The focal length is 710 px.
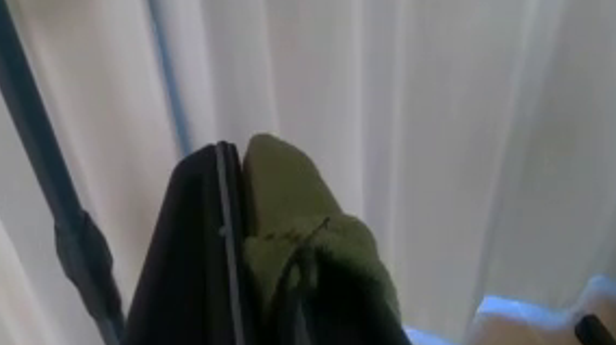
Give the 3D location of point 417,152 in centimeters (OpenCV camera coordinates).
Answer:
(13.5, -2.5, 94.2)

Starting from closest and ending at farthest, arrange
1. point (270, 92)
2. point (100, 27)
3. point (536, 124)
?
point (100, 27) → point (270, 92) → point (536, 124)

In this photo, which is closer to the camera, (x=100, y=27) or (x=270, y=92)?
(x=100, y=27)

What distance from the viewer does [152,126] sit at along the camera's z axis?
0.72m

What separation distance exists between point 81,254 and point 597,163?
81.8 centimetres

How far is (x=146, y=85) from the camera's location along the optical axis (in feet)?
2.22

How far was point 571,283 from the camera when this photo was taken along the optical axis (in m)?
1.25

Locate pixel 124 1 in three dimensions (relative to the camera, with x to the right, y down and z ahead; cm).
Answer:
(-16.3, -15.2, 60.9)

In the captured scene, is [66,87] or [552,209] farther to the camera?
[552,209]

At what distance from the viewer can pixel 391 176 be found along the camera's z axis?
0.97m

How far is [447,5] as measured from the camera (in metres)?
0.78

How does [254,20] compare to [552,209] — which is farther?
[552,209]

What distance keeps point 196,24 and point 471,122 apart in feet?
1.32

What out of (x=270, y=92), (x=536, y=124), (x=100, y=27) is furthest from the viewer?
(x=536, y=124)

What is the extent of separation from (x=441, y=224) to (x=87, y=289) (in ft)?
2.24

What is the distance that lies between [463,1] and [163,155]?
352 mm

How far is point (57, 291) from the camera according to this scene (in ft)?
2.79

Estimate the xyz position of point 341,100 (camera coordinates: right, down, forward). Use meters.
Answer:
(0.032, -0.079, 0.794)

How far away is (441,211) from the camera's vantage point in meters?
1.02

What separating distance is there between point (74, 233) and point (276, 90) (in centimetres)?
42.0

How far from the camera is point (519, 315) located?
1320 millimetres

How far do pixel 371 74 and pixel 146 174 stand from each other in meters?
0.27

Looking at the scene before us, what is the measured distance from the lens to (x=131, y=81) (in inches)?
26.58
